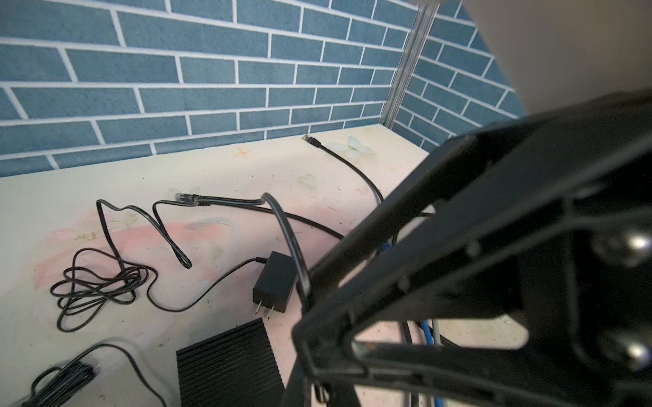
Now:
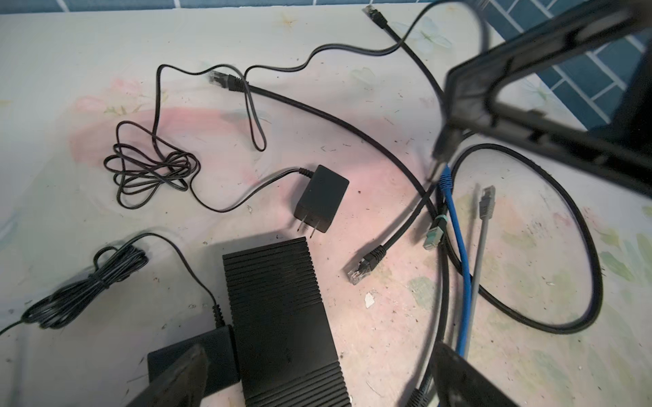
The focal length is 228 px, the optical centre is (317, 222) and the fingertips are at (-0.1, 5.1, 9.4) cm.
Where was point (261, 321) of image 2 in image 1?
out of view
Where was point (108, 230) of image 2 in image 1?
[55, 350]
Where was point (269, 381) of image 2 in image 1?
out of view
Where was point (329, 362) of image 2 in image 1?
out of view
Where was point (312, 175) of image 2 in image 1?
[267, 261]
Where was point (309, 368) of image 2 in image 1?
out of view
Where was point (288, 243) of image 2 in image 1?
[243, 327]
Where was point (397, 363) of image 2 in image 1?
out of view
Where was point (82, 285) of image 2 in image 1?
out of view
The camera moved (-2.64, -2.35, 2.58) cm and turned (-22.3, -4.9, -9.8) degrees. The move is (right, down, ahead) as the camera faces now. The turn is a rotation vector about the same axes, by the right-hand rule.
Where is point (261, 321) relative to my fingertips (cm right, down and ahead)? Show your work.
Same point in image 1: out of view, so can't triangulate
Estimated depth ≈ 16.1 cm
Right of the camera ≈ -3.9 cm
Down from the camera ≈ 6.5 cm
Offset = (right, down, depth) − fingertips = (-3.9, 6.5, 16.1) − (-0.1, 5.1, 9.4) = (-3.8, 1.4, 6.7) cm
Would the fingertips close on that exact spot? no
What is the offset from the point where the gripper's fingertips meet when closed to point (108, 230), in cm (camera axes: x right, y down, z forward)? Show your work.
Same point in image 1: (55, 350)
Lens distortion: small, but non-square pixels can throw off triangulation
Estimated depth ≈ 18.6 cm
Right of the camera ≈ -17.0 cm
Down from the camera ≈ 0.5 cm
Offset = (right, down, depth) − fingertips = (-17.0, 0.5, 18.6) − (-0.1, 5.1, 9.4) = (-16.9, -4.6, 9.2) cm
Would the fingertips close on that exact spot? no
